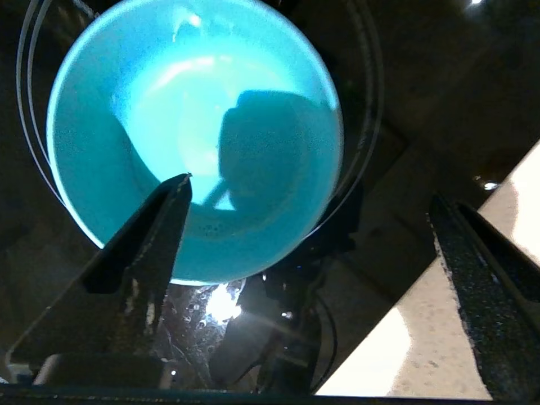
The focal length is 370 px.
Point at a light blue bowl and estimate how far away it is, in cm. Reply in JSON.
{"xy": [193, 89], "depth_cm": 18.0}
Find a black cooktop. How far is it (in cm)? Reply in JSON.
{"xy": [461, 73], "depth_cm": 19.2}
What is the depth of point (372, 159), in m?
0.196
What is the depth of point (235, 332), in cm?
20.7
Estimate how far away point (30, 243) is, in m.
0.197
